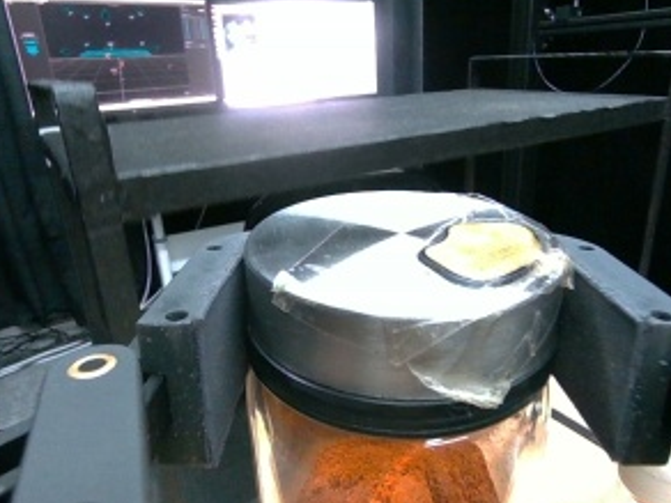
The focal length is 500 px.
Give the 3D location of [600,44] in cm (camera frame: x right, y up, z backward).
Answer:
(72.1, 56.2, -132.5)

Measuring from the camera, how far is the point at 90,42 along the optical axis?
1.747 m

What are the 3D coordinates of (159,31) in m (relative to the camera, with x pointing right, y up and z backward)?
(-0.661, 0.830, -1.866)

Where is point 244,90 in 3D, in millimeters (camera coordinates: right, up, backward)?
(-375, 666, -2060)

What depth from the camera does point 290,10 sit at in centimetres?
200.0

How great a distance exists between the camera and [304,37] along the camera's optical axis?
2.048 metres

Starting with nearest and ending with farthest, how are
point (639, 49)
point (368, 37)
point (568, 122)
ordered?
point (568, 122) → point (639, 49) → point (368, 37)

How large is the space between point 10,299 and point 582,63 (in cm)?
227.5

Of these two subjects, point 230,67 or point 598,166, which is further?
point 230,67

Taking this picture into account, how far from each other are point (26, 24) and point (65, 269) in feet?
3.136

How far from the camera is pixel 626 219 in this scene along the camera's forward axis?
1333 mm

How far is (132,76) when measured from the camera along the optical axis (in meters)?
1.849

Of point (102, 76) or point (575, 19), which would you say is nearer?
point (575, 19)

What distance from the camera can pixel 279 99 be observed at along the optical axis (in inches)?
82.86

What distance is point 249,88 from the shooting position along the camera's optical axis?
2059mm

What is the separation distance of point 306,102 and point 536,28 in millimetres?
1003

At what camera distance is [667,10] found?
1.128 meters

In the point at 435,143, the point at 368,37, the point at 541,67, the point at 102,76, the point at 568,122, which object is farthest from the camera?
the point at 368,37

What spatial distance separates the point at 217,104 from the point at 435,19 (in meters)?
0.922

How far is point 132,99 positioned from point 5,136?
49.2 cm

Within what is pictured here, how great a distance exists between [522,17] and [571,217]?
1.985 feet

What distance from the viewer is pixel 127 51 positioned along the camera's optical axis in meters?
1.821

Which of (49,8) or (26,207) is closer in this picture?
(49,8)
